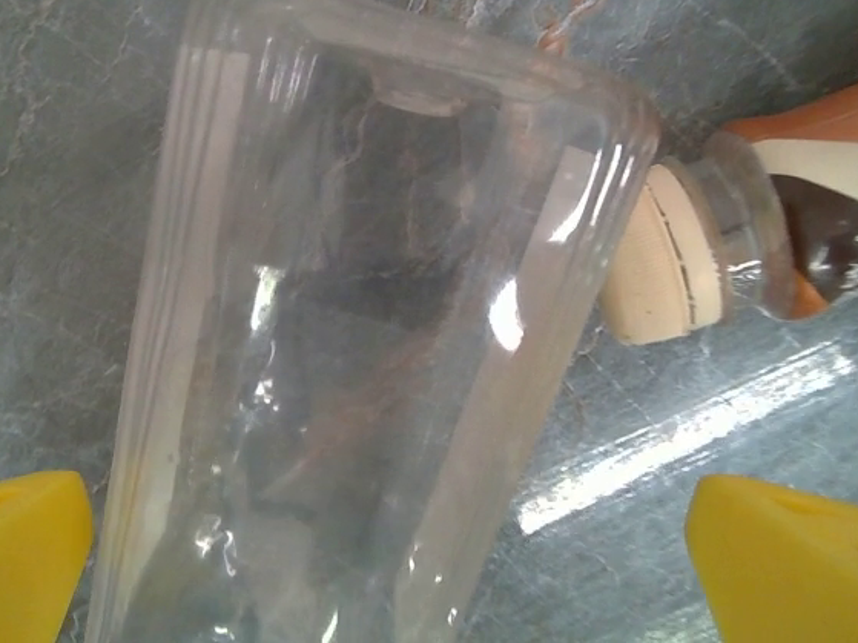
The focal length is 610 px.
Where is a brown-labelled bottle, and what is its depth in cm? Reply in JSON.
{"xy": [763, 224], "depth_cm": 9.5}
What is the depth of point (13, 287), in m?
0.139
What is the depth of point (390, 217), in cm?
13.2
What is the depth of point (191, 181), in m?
0.132
